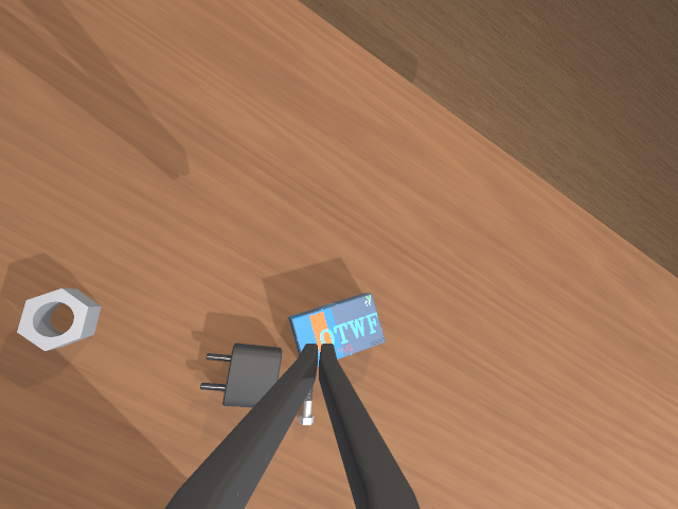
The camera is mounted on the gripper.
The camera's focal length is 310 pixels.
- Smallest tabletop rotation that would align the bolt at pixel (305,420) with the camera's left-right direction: 85°
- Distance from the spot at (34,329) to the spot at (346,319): 189 mm
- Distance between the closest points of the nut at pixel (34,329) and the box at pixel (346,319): 123 mm
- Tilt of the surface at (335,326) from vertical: 90°
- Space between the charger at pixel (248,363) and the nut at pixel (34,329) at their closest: 72 mm
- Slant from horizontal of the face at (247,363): 0°
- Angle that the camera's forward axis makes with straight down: 16°
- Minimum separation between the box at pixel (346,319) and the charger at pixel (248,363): 11 mm
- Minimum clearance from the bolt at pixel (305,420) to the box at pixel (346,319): 9 mm
